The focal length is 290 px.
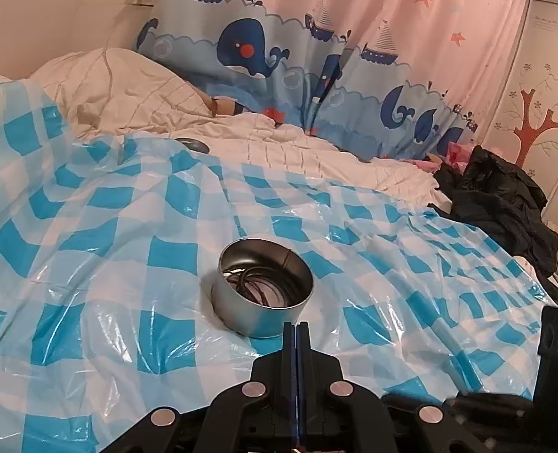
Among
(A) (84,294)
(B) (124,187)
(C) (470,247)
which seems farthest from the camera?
(C) (470,247)

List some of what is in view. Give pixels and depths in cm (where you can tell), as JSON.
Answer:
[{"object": "round metal tin", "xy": [263, 285], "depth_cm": 32.2}, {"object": "blue checked plastic sheet", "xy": [57, 253], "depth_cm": 20.7}, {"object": "whale-print curtain", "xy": [292, 60], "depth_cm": 100.8}, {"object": "small metal lid", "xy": [194, 144]}]

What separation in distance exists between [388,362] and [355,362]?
4.8 cm

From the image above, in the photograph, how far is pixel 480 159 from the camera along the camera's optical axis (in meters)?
1.013

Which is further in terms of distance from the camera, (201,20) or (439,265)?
(201,20)

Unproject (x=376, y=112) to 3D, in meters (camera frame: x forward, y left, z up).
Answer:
(1.084, -0.392, 0.477)

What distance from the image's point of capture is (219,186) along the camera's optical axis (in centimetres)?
44.4

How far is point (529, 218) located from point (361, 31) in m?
1.009

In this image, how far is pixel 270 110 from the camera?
43.20 inches

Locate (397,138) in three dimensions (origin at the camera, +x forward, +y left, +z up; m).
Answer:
(1.208, -0.531, 0.411)

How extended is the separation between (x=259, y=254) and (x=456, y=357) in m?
0.271

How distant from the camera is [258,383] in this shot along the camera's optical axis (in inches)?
3.07

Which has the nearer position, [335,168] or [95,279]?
[95,279]

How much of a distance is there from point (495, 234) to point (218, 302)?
0.961 meters

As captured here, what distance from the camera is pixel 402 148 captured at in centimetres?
129.3

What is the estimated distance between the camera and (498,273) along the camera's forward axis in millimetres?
629

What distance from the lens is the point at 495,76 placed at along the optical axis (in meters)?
1.262

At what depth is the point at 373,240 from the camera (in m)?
0.494
